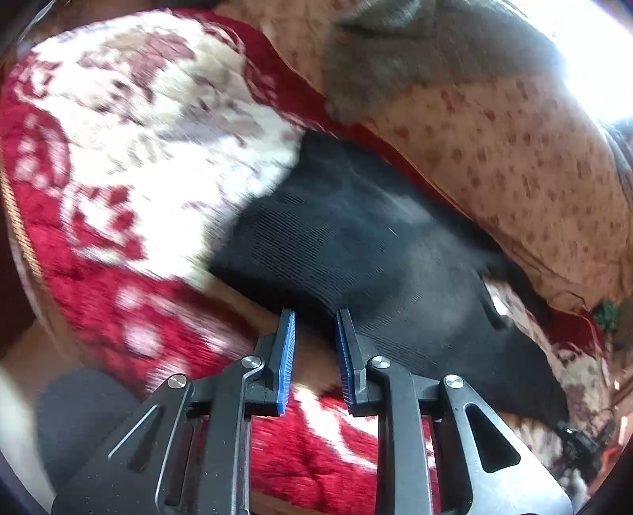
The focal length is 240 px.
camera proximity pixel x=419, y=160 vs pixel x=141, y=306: Pixel x=141, y=306.
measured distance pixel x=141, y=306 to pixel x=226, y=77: 36 cm.
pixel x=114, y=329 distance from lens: 10 cm.
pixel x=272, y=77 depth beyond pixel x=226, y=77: 7 cm.
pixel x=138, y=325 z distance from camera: 11 cm.
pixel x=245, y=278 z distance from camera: 13 cm.
